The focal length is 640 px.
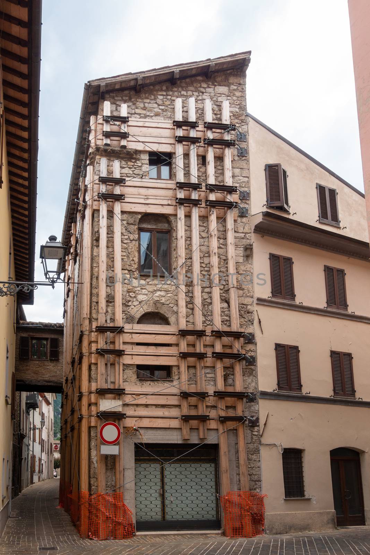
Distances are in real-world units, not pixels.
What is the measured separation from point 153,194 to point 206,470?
7.67 meters

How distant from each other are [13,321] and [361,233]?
12.7m

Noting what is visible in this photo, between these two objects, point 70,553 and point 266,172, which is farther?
point 266,172

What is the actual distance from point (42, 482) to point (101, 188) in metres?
41.1

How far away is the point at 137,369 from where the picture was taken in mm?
16891

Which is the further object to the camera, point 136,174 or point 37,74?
point 136,174

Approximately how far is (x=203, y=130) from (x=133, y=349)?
22.8 feet

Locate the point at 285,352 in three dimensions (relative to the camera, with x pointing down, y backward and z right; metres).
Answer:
(2.13, -18.17, 2.83)

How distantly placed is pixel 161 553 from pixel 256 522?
3897 mm

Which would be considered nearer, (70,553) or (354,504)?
(70,553)

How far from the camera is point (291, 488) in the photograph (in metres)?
17.2

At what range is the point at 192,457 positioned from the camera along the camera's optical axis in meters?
16.8

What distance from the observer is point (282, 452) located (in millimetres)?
17234

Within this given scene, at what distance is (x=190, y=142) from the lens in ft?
61.9

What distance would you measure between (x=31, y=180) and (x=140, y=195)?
120 inches

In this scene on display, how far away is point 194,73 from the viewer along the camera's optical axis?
19719 millimetres

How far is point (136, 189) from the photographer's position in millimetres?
18188

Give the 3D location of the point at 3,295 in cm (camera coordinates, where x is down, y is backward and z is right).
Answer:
(31, -1130, -318)

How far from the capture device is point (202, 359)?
1708 cm

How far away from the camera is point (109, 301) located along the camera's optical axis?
17.2m

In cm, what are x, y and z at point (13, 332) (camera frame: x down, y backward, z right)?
(207, -2433, -648)
